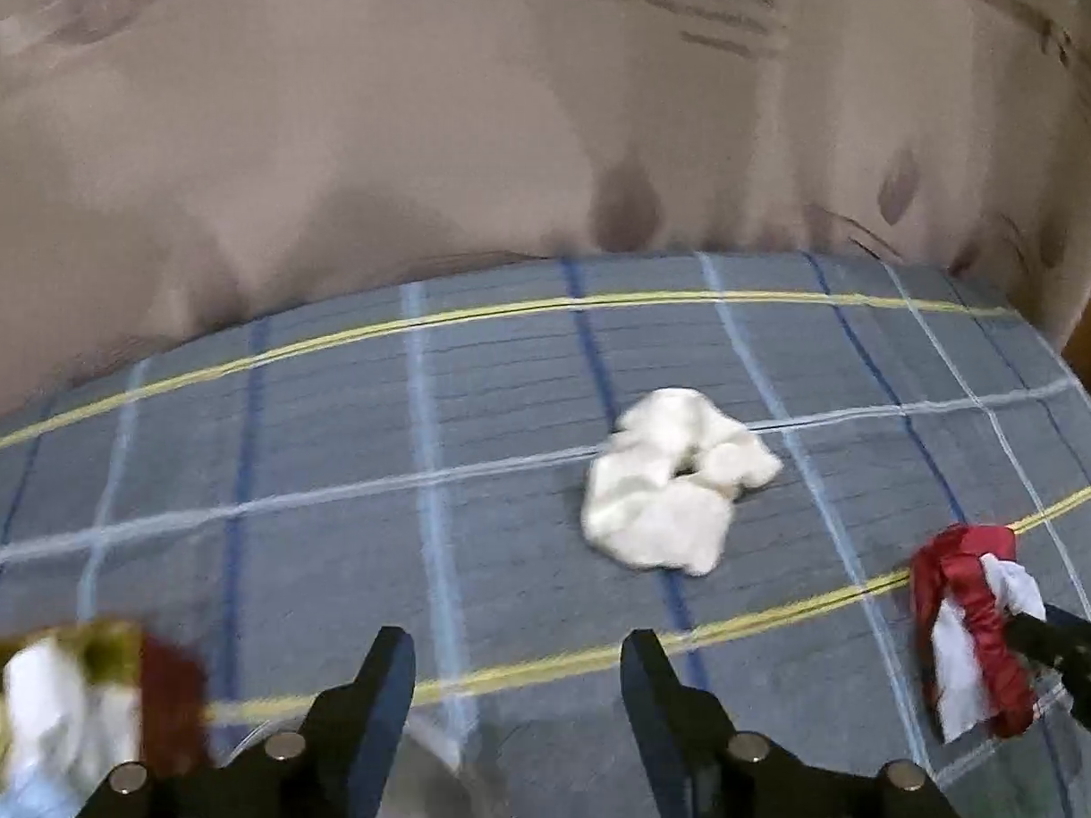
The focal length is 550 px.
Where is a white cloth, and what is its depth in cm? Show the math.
Position in the image: (661, 491)
Endpoints: (608, 443), (728, 523)
Size in pixels = √((728 - 608)² + (523 - 443)²) = 144 px
True size ≈ 7.0 cm
Depth = focal length · true size / size in pixels = 550 · 7.0 / 144 = 26.7 cm
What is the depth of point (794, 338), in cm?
33.3
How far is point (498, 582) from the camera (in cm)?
24.6
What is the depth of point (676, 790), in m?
0.074
